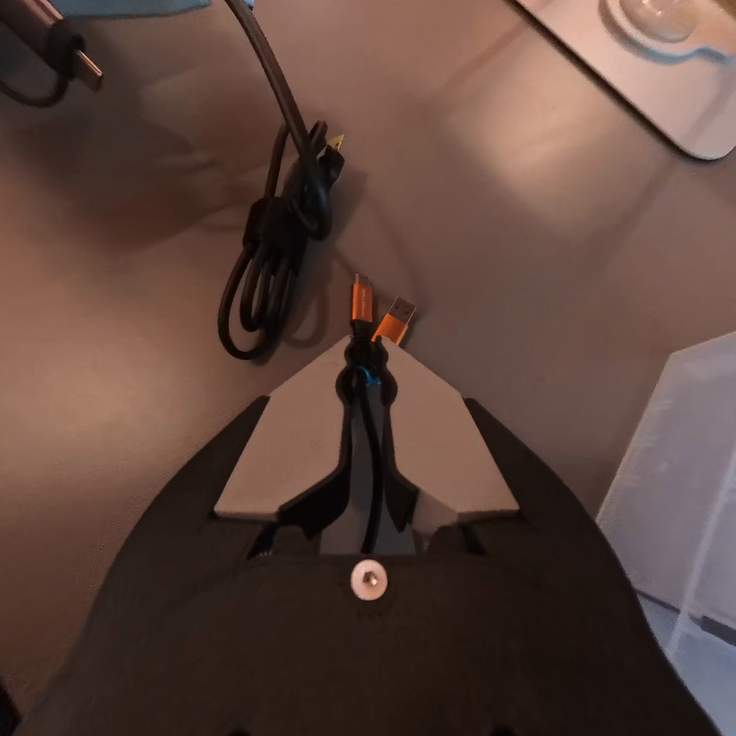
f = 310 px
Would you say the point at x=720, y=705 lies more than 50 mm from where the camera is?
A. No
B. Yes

B.

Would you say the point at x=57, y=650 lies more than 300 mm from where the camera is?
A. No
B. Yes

A.

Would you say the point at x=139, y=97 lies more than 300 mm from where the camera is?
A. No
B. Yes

A.

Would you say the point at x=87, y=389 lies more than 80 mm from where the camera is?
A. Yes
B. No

A.

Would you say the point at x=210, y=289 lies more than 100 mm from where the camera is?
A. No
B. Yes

B.

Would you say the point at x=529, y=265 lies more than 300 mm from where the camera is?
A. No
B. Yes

A.

